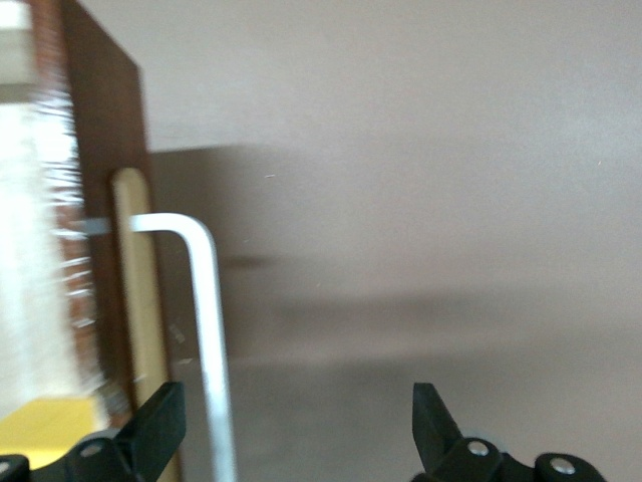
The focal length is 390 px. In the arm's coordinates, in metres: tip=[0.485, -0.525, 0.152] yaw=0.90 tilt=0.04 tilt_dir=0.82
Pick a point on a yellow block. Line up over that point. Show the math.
Yellow block: pixel (45, 427)
Spot straight below the gripper: (304, 303)
Gap right in the image ≈ -0.119 m
Gap up in the image ≈ -0.022 m
Image right, in the arm's axes = (cos(yaw), sin(yaw)) = (cos(0.90), sin(0.90)) = (0.622, 0.783)
Image up, in the arm's axes = (-sin(yaw), cos(yaw)) = (-0.783, 0.622)
Move = gap right · image right + gap up · image up = -0.119 · (0.622, 0.783) + (-0.022) · (-0.783, 0.622) = (-0.057, -0.107) m
Target = tip + move = (0.485, -0.525) + (-0.057, -0.107) = (0.428, -0.632) m
Distance to move = √((-0.057)² + (-0.107)²) = 0.121 m
Lined up already (within 0.02 m)? 0.121 ≥ 0.02, so no
